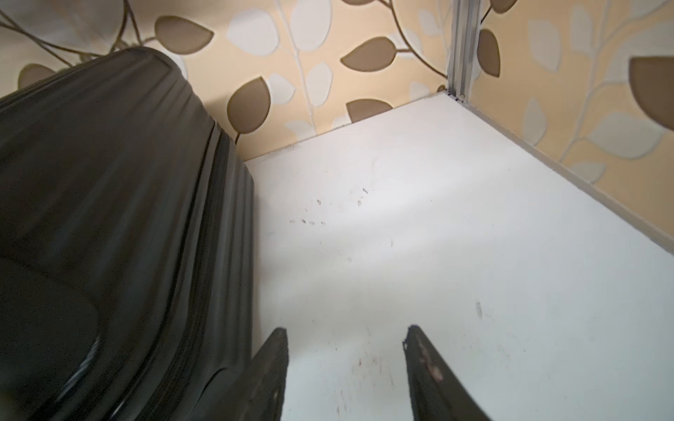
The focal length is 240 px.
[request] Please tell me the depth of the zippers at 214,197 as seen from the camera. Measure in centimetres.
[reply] Roughly 25.7 centimetres
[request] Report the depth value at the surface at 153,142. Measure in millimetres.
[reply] Roughly 203 millimetres
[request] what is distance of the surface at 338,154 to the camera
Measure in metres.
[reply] Roughly 0.444 metres
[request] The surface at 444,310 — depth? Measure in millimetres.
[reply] Roughly 222 millimetres
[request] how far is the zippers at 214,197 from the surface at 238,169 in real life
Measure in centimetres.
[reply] Roughly 9.7 centimetres
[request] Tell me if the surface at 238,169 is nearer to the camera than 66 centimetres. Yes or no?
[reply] Yes
